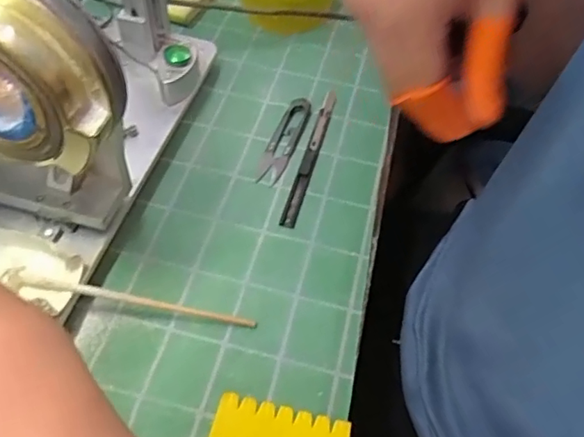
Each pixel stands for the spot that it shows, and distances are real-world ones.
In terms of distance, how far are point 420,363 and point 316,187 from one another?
16.2cm

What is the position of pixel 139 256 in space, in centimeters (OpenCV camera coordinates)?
(-11.1, 2.8, 39.7)

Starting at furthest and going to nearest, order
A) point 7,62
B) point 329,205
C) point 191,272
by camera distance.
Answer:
point 329,205 > point 191,272 > point 7,62

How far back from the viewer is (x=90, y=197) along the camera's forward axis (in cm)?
37.7

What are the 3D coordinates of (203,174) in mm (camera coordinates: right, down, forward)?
(-73, -37, 448)

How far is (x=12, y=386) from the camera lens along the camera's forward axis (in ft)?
0.626

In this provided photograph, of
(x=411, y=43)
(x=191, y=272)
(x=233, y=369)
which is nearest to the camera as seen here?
(x=411, y=43)

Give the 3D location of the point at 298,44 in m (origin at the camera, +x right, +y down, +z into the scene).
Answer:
(0.007, -0.176, 0.550)

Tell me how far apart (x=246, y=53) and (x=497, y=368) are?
0.367 m

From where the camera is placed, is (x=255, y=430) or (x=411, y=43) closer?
(x=411, y=43)

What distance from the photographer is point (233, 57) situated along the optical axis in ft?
1.737

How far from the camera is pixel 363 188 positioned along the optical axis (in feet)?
1.480

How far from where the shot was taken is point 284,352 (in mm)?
362

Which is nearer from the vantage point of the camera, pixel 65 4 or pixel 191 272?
pixel 65 4

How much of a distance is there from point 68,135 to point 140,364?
15.5cm

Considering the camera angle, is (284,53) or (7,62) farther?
(284,53)

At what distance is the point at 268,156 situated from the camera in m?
0.463

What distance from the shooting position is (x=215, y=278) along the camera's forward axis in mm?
391

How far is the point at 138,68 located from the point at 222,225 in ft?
0.575

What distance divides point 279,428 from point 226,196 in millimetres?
189

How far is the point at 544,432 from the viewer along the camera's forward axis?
0.993 ft

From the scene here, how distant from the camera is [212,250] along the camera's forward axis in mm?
406

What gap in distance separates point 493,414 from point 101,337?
0.862 ft
